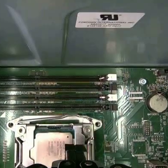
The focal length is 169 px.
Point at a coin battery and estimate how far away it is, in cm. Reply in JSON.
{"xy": [158, 102], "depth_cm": 18.1}
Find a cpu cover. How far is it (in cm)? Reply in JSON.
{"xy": [26, 150], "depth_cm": 17.3}
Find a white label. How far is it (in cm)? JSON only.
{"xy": [109, 19], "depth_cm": 7.9}
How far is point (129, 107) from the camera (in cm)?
18.6
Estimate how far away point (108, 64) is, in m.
0.182
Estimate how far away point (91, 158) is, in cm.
17.4
